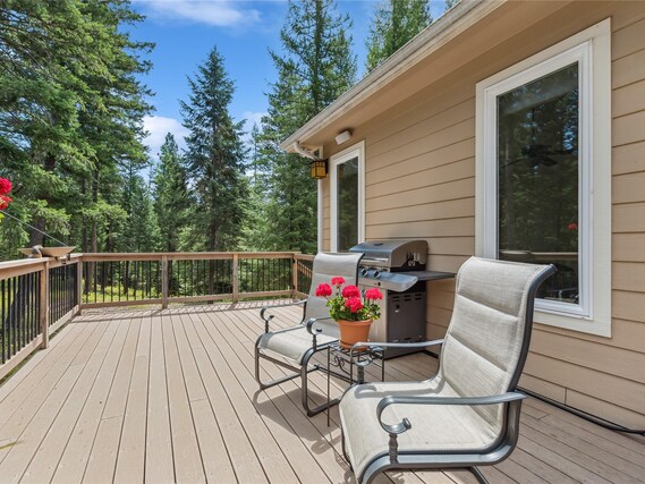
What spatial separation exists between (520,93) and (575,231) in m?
1.16

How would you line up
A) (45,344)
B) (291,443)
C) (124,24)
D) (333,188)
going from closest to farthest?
(291,443)
(45,344)
(333,188)
(124,24)

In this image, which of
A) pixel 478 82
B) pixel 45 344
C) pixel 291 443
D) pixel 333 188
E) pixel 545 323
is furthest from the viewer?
pixel 333 188

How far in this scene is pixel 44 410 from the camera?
7.63 feet

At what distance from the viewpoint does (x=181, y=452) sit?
6.29ft

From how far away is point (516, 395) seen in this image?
1.35m

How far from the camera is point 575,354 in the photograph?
2.40 m

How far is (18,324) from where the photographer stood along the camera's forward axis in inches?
123

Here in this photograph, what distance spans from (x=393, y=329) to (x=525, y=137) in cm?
194

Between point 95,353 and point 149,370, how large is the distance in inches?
34.0

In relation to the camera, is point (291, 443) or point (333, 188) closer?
point (291, 443)

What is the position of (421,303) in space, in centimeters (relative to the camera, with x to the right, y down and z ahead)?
(98, 61, 356)

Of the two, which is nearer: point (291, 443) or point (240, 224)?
point (291, 443)

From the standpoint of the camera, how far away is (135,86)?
11.7 m

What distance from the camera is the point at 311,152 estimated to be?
5633 millimetres

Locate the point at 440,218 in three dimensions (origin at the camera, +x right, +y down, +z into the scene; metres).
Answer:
(1.14, -0.23, 3.46)

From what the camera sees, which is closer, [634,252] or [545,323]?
[634,252]

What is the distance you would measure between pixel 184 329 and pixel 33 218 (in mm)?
5160

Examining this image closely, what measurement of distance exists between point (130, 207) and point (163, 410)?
1932 centimetres

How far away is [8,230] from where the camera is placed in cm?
650

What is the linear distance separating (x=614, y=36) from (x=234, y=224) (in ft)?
40.3

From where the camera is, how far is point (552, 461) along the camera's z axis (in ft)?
6.19

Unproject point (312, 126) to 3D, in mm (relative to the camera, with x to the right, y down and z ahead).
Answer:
(-147, -1577, 4775)
